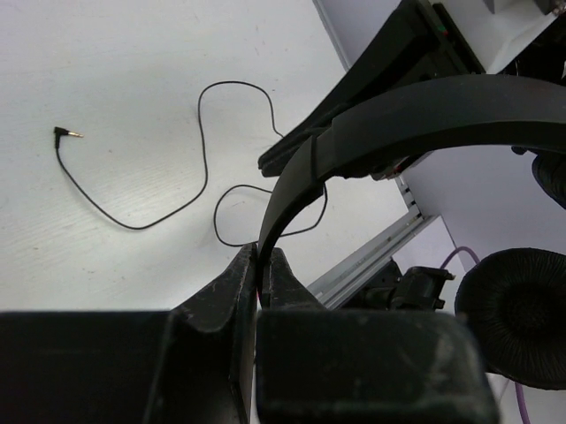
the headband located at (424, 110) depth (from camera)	8.4 cm
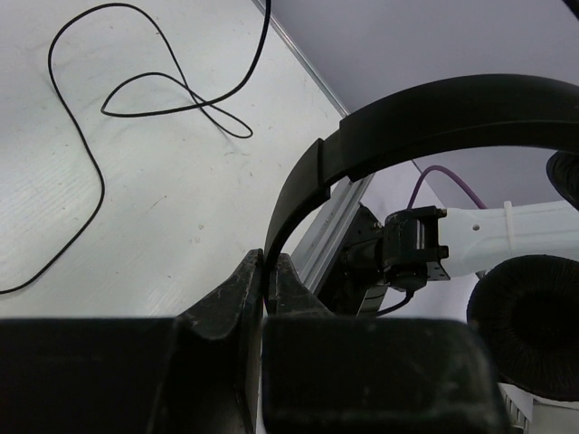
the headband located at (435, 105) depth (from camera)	8.6 cm
